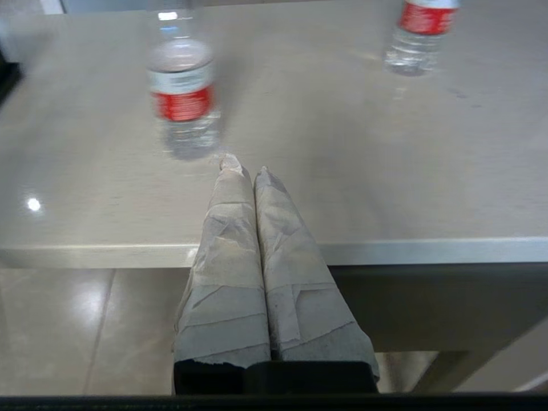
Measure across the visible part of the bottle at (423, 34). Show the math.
Real size ≈ 5.8 cm
Edge pixels: (398, 25), (440, 41)
Apparent size = √((440 − 398)² + (41 − 25)²) = 45 px
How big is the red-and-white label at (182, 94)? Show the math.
Real size ≈ 5.9 cm
Edge pixels: (154, 98), (212, 90)
Apparent size = √((212 − 154)² + (98 − 90)²) = 59 px
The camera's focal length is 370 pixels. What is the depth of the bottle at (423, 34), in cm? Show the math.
Distance from the camera = focal length × real size ÷ apparent size = 370 × 5.8 ÷ 45 = 47.7 cm
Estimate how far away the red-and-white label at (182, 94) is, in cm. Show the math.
Distance from the camera = focal length × real size ÷ apparent size = 370 × 5.9 ÷ 59 = 37.0 cm
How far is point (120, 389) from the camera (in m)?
1.052
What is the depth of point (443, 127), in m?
0.448
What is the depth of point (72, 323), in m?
1.201
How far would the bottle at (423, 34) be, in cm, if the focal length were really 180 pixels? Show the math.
Distance from the camera = focal length × real size ÷ apparent size = 180 × 5.8 ÷ 45 = 23.2 cm
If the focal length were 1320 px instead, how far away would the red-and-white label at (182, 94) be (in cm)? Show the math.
Distance from the camera = focal length × real size ÷ apparent size = 1320 × 5.9 ÷ 59 = 132.0 cm
